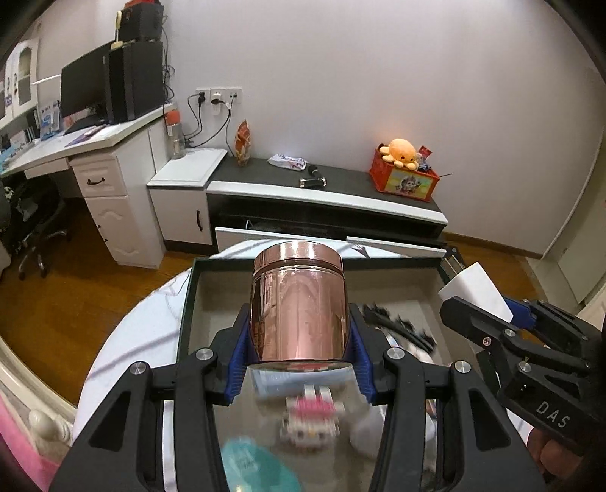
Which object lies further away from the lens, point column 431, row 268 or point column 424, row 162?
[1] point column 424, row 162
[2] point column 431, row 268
1
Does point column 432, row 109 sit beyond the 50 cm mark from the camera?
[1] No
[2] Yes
2
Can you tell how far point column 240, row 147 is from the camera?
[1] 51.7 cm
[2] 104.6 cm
2
